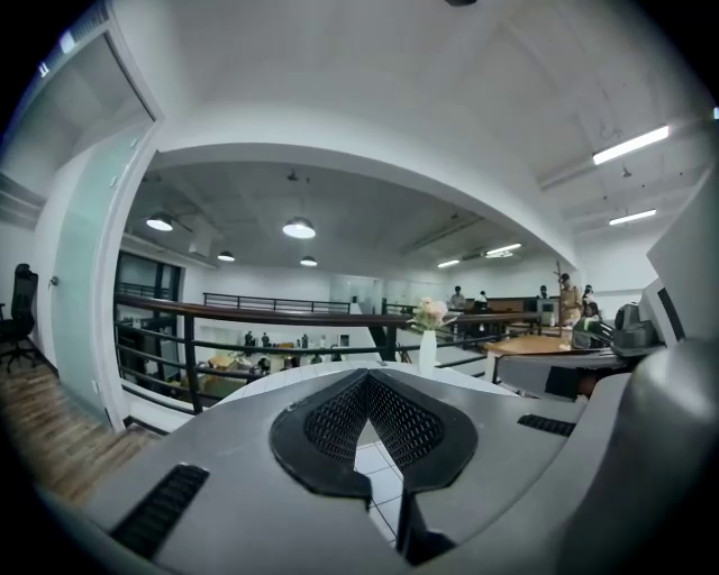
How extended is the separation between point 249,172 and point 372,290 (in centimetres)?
480.4

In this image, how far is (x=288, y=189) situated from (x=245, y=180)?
0.820 m

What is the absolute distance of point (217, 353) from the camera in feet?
12.613

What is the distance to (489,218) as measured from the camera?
1.671 metres

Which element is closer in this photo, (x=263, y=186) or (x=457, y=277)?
(x=263, y=186)

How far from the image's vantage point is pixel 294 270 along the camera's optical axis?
17.141 feet

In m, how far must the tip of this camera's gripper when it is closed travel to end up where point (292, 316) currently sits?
0.926

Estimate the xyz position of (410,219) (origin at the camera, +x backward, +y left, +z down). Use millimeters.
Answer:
(-3975, -1144, -1659)

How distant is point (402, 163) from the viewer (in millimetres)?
1172

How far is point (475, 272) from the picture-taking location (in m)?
5.367

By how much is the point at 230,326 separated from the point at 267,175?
4521 millimetres

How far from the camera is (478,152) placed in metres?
1.554

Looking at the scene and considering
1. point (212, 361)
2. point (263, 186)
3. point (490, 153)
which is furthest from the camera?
point (212, 361)

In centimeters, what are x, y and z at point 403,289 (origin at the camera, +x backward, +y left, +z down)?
(-617.1, -145.7, 9.9)

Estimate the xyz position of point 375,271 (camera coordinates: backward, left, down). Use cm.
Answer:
(-574.0, -39.1, -52.0)

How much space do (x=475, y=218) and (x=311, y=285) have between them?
5.028 meters

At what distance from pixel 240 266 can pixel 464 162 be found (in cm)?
598.9

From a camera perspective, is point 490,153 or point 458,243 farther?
point 458,243

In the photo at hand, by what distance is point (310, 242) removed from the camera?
492.9 cm

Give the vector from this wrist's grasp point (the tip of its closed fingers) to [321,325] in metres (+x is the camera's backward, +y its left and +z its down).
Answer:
(-0.870, 0.259, 0.176)

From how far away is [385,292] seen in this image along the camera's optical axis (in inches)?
236.27

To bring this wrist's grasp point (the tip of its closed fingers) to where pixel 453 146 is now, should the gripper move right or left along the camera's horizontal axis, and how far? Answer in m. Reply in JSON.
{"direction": "right", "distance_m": 0.957}

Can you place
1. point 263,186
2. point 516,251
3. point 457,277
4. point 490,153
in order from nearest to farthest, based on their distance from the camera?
point 490,153 → point 263,186 → point 516,251 → point 457,277

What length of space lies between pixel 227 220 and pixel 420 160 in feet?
15.355

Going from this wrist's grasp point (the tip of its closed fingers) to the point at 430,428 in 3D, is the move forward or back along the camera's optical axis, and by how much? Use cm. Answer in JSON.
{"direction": "back", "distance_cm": 5.6}

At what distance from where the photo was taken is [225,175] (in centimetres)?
220.1

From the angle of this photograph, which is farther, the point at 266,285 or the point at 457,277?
the point at 457,277
